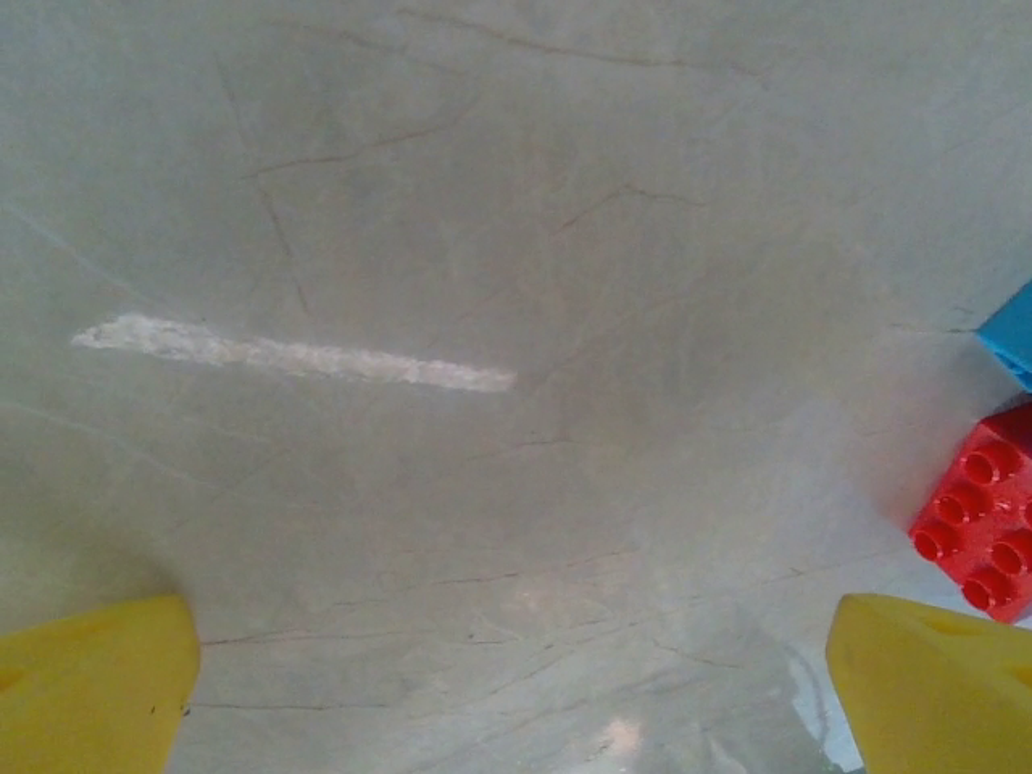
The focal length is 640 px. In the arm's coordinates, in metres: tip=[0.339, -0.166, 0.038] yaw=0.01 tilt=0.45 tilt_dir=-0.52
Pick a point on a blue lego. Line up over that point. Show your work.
Blue lego: at (1005, 334)
Going straight down, the gripper lands at: (465, 527)
Offset right in the picture ≈ 0.111 m
Offset up in the picture ≈ 0.016 m
Picture right, in the arm's axes = (cos(yaw), sin(yaw)) = (cos(0.01), sin(0.01)) = (1.000, 0.010)
Picture up, in the arm's axes = (-sin(yaw), cos(yaw)) = (-0.010, 1.000)
Move = offset right × picture right + offset up × picture up = 0.111 × (1.000, 0.010) + 0.016 × (-0.010, 1.000) = (0.111, 0.017) m
Target = tip + move = (0.339, -0.166) + (0.111, 0.017) = (0.450, -0.149) m
Length of the move = √(0.111² + 0.017²) = 0.112 m
Lined up to begin with (within 0.02 m)? 0.112 ≥ 0.02, so no
